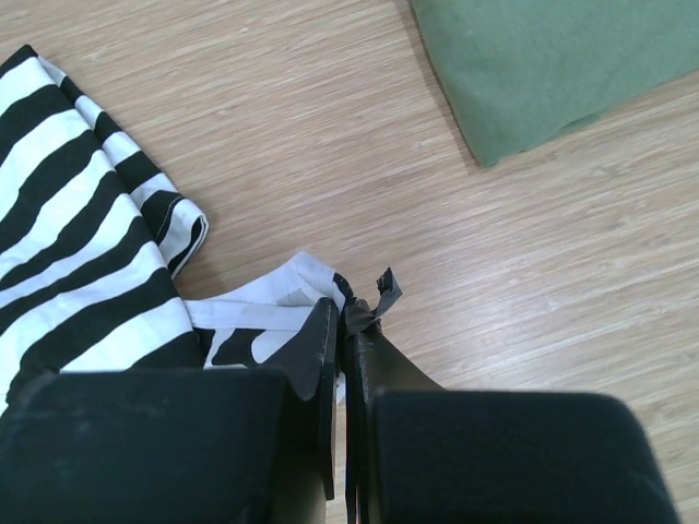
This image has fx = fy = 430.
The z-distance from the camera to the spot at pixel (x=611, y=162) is 25.7 cm.
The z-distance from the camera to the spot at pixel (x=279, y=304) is 23.0 cm.
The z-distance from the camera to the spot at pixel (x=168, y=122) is 27.4 cm.
